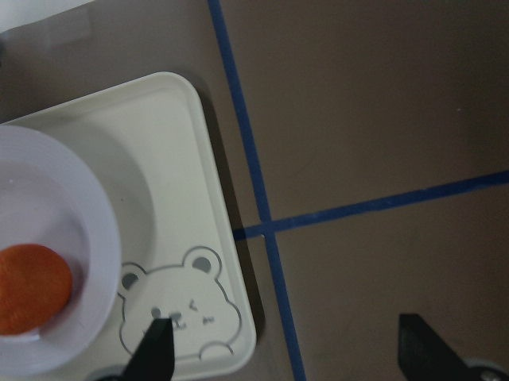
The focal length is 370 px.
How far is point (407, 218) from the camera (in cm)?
29.6
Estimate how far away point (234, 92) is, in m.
0.32
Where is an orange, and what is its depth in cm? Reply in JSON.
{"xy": [36, 278], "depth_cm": 29.7}
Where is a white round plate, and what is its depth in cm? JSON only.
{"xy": [56, 206], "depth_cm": 34.6}
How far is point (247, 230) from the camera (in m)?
0.32
